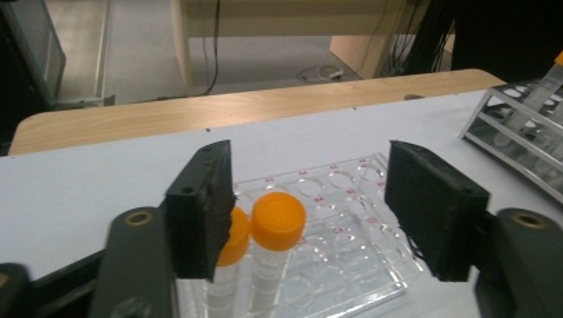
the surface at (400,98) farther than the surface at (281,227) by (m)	0.38
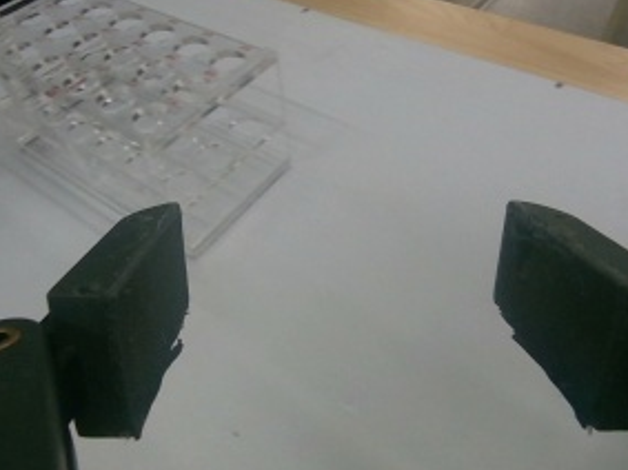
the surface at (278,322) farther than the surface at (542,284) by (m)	0.13
